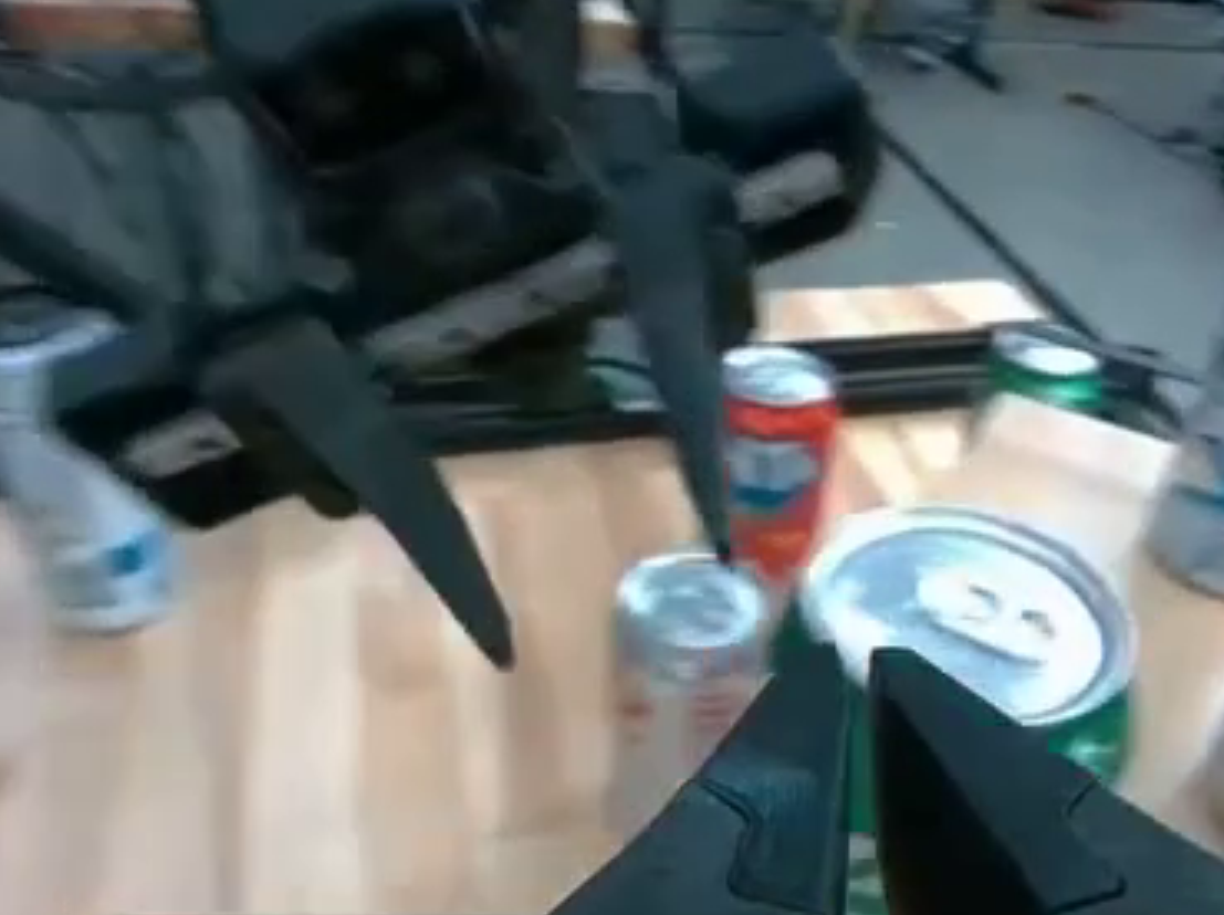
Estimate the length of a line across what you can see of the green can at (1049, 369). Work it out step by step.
Real span ≈ 5.9 cm
Opposite edges: (991, 373), (1103, 367)
Apparent span = √((1103 - 991)² + (373 - 367)²) = 112 px
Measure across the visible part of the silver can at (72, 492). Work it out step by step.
Real span ≈ 15.5 cm
Opposite edges: (26, 304), (107, 632)
Apparent span = √((107 - 26)² + (632 - 304)²) = 338 px
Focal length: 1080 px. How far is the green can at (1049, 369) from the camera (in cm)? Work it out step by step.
Depth = focal length · real span / apparent span = 1080 · 5.9 / 112 = 56.9 cm
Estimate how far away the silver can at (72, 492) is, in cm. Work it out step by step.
Depth = focal length · real span / apparent span = 1080 · 15.5 / 338 = 49.5 cm
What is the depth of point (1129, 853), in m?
0.065
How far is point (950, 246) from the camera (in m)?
3.037
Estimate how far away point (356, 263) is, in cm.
22.7
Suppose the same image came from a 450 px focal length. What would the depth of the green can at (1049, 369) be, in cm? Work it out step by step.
Depth = focal length · real span / apparent span = 450 · 5.9 / 112 = 23.7 cm
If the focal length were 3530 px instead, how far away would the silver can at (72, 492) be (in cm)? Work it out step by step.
Depth = focal length · real span / apparent span = 3530 · 15.5 / 338 = 161.9 cm
